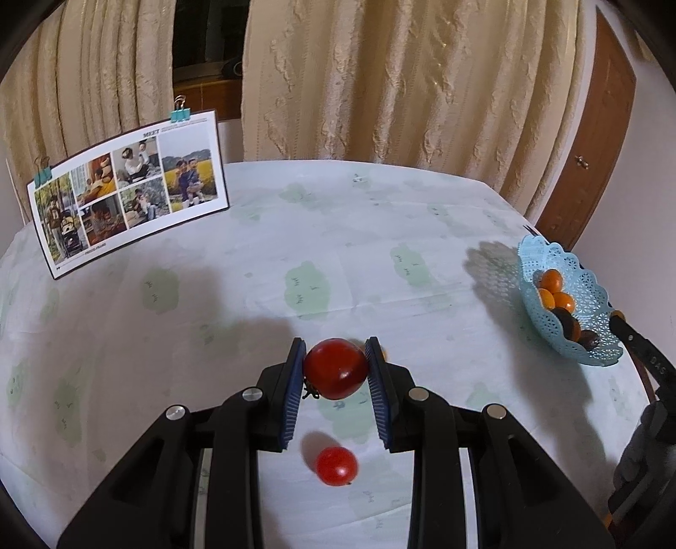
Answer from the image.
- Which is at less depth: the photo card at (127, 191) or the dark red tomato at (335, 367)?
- the dark red tomato
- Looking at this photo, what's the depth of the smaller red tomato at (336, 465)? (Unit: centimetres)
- 12.6 centimetres
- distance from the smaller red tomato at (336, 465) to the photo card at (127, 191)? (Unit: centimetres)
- 35.8 centimetres
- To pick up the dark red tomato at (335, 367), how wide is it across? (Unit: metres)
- 0.027 metres
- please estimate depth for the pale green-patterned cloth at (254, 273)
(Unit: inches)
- 10.0 inches
